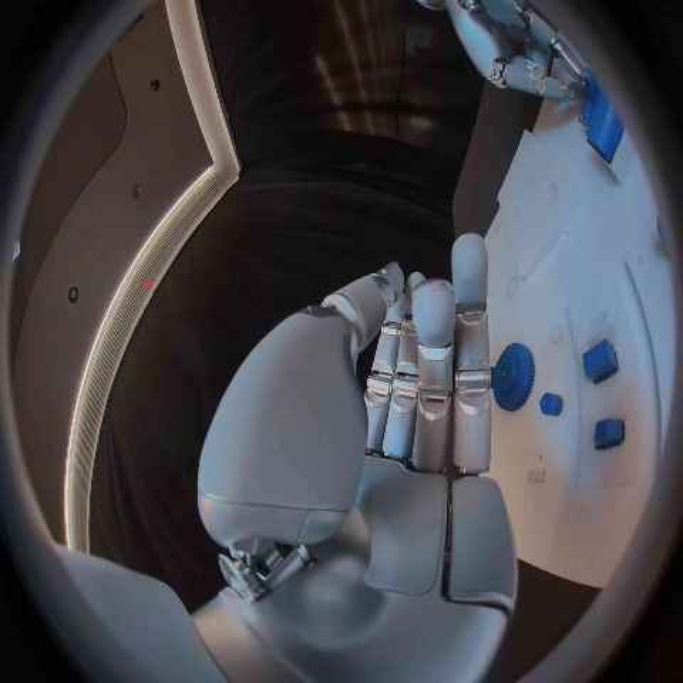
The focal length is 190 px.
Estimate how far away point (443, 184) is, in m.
0.922
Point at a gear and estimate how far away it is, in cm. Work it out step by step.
Location: (512, 376)
Opposite edges: (513, 343), (513, 410)
Size in pixels = 410 - 343 = 67 px
True size ≈ 5.7 cm
Depth = focal length × true size / size in pixels = 190 × 5.7 / 67 = 16.2 cm
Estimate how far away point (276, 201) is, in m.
1.110
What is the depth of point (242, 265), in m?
0.950
